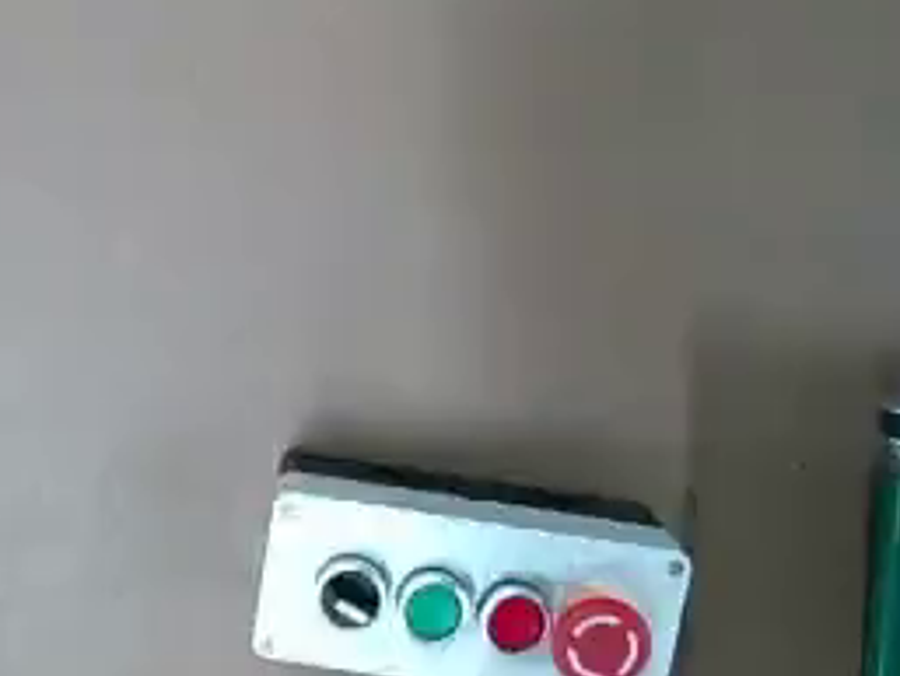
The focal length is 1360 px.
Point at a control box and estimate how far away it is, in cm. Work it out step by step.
Pixel: (428, 579)
Opposite edges: (269, 553), (680, 616)
Size in pixels = sqrt((680 - 269)**2 + (616 - 553)**2) = 416 px
Physical size ~ 16.8 cm
Depth = focal length * physical size / size in pixels = 1360 * 16.8 / 416 = 54.9 cm
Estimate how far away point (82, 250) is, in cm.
59.3
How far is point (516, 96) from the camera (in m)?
0.580
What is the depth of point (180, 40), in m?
0.577
